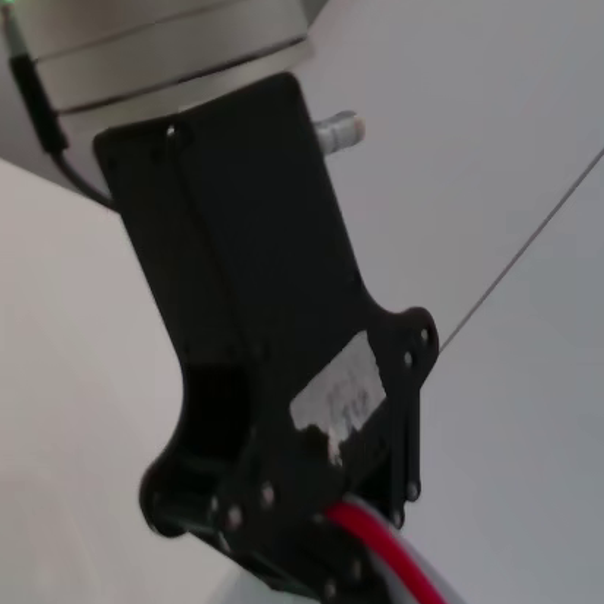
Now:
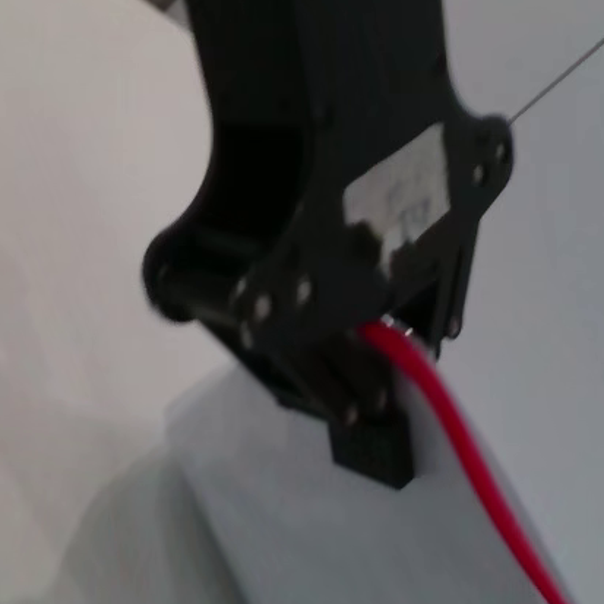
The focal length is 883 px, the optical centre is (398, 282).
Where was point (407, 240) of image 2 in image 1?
[353, 430]
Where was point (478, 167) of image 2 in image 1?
[407, 353]
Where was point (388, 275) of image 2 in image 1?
[340, 463]
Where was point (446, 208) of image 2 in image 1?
[383, 395]
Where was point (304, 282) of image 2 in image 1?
[267, 487]
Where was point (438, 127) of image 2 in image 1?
[362, 333]
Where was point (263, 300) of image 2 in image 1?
[235, 510]
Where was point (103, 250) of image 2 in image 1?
[124, 467]
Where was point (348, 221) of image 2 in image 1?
[298, 428]
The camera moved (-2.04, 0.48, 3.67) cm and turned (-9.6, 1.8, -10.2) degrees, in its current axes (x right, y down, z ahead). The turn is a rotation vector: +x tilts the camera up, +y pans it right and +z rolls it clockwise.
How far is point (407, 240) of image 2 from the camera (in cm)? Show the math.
Same point in image 1: (353, 430)
Lens distortion: small
With the camera's turn undone = (353, 430) rotated by (9.6, -1.8, 10.2) degrees = (314, 269)
Disparity in x = 314 - 407 = -93 px
Pixels from centre = 314 - 398 = -84 px
Depth = (focal length * move right - pixels from centre * move ahead) / disparity = (883 * (-2.04) - (-84) * 3.67) / (-93) = (-1801.32 - (-308.28)) / (-93) = -1493.04 / (-93) = 16.1 cm
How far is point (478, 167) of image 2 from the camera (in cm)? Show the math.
Same point in image 1: (407, 353)
Lens distortion: small
With the camera's turn undone = (407, 353) rotated by (9.6, -1.8, 10.2) degrees = (380, 203)
Disparity in x = 380 - 478 = -98 px
Pixels from centre = 380 - 398 = -18 px
Depth = (focal length * move right - pixels from centre * move ahead) / disparity = (883 * (-2.04) - (-18) * 3.67) / (-98) = (-1801.32 - (-66.06)) / (-98) = -1735.26 / (-98) = 17.7 cm
